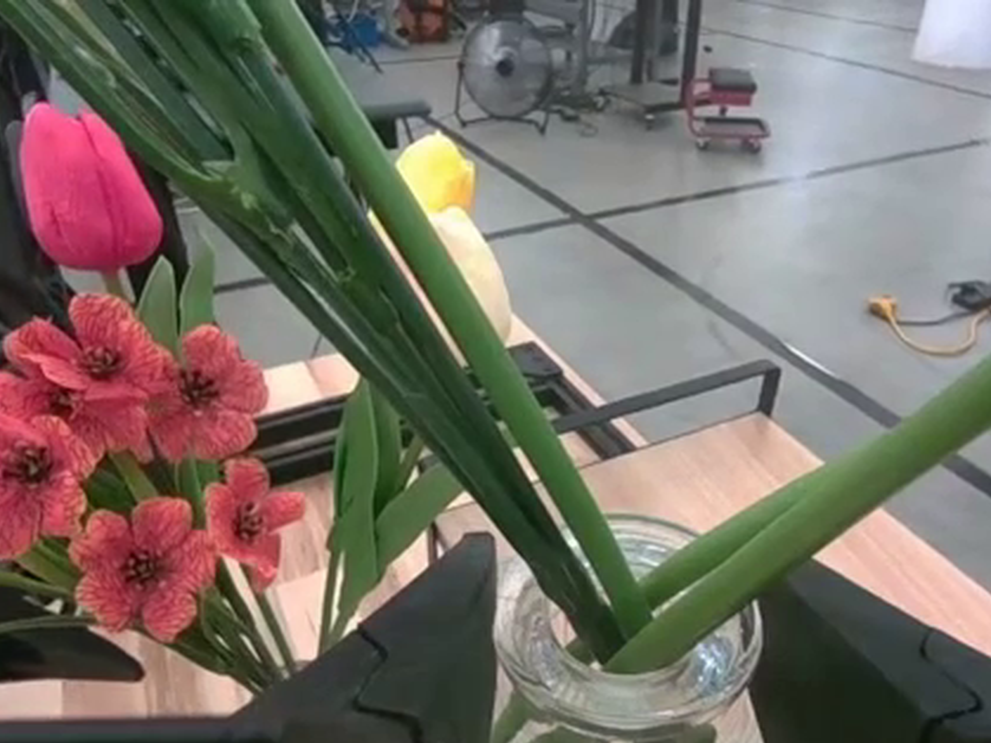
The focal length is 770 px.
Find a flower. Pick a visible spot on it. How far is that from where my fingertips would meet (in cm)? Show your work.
Where the fingertips would meet: at (618, 559), depth: about 10.9 cm
Flower: at (145, 559), depth: about 19.0 cm
Ahead = object depth - fingertip depth = 19.0 - 10.9 = 8.1 cm
Right of the fingertips: about -11.0 cm
Down from the fingertips: about 1.4 cm
Total distance = sqrt(ahead^2 + right^2 + down^2) = sqrt(8.1^2 + (-11.0)^2 + 1.4^2) = 13.7 cm
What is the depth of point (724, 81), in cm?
417.0
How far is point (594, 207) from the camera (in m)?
3.408
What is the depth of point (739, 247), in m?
3.052
